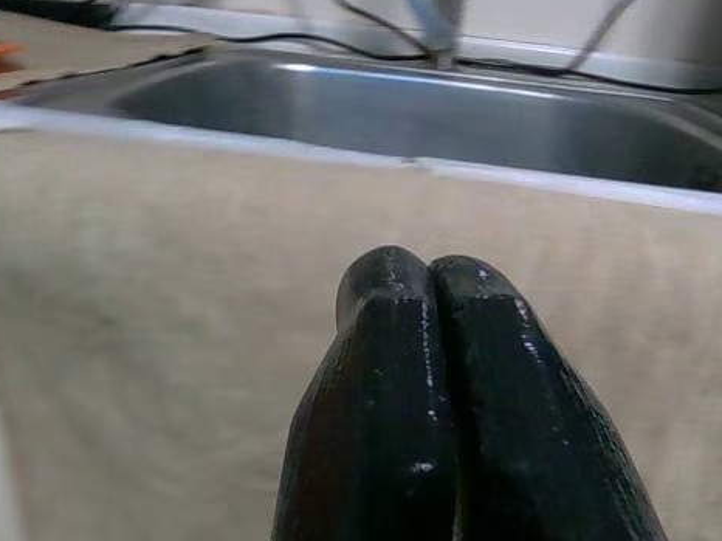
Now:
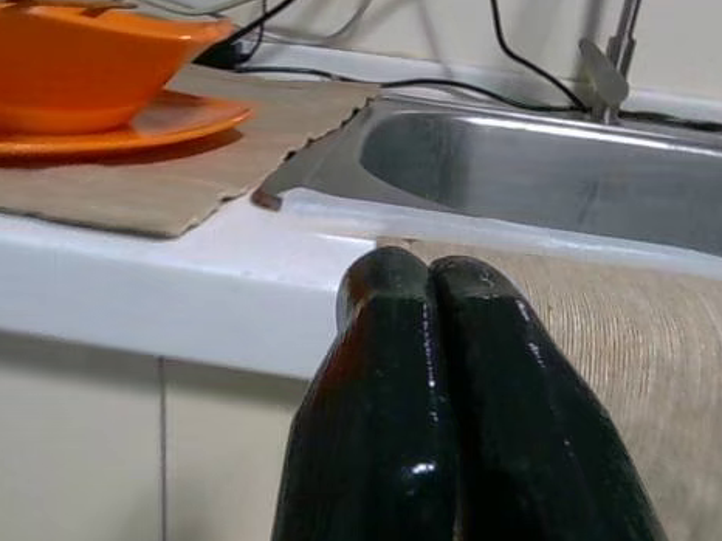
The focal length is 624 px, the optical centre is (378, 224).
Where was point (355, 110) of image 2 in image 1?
[163, 56]
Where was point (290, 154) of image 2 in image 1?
[31, 82]
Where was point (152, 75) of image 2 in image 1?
out of view
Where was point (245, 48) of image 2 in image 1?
[113, 8]
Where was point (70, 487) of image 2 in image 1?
out of view
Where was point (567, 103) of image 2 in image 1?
[416, 52]
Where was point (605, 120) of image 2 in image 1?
[439, 65]
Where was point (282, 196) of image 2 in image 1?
out of view
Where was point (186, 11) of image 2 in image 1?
out of view
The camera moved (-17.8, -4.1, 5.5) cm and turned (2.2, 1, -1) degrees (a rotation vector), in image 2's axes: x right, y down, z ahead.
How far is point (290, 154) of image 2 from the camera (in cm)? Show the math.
In image 1: (31, 82)
Lens distortion: small
Corrected for the turn = (31, 82) rotated by (-2.2, -1, 1) degrees = (22, 100)
Shift in x = 22 - 290 = -268 px
Pixels from centre = 22 - 378 = -356 px
Depth = (focal length * move right - pixels from centre * move ahead) / shift = (624 * (-17.8) - (-356) * 5.5) / (-268) = (-11107.2 - (-1958)) / (-268) = -9149.2 / (-268) = 34.1 cm
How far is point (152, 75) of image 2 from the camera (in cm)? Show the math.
In image 1: out of view, so can't triangulate
Estimated depth ≈ 31.1 cm
